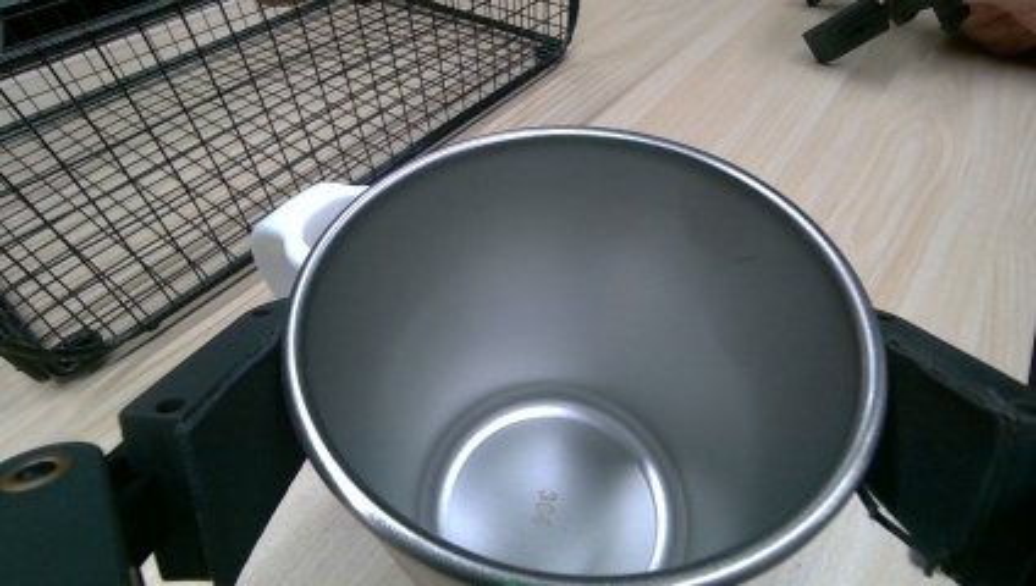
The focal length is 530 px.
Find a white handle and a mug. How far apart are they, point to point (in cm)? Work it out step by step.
White handle: pixel (301, 233), depth ≈ 10.3 cm
Mug: pixel (587, 367), depth ≈ 12.3 cm
Difference in the image plane ≈ 6.5 cm
Depth difference = 12.3 - 10.3 = 2.0 cm
Total distance = √(difference in the image plane² + depth difference²) = √(6.5² + 2.0²) = 6.8 cm
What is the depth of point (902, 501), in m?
0.069
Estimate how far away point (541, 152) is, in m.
0.100
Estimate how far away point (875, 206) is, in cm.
24.7
